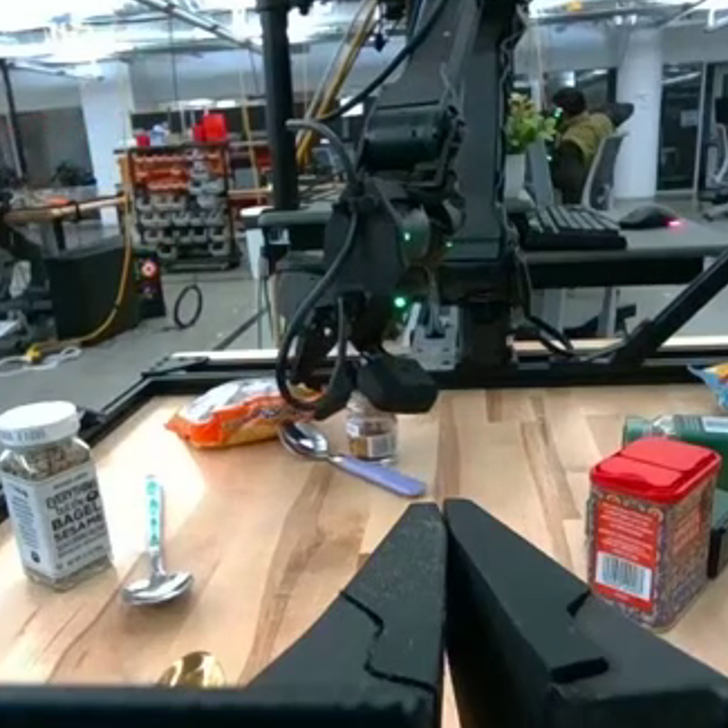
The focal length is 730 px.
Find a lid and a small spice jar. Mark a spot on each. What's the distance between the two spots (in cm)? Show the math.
Lid: pixel (39, 422), depth ≈ 42.2 cm
Small spice jar: pixel (48, 471), depth ≈ 42.8 cm
Difference in the image plane ≈ 2.9 cm
Depth difference = 42.8 − 42.2 = 0.6 cm
Total distance = √(difference in the image plane² + depth difference²) = √(2.9² + 0.6²) = 3.0 cm
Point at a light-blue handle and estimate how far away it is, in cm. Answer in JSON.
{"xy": [377, 473], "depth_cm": 56.9}
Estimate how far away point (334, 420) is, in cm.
68.8
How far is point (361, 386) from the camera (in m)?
0.585
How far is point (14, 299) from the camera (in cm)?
457.3
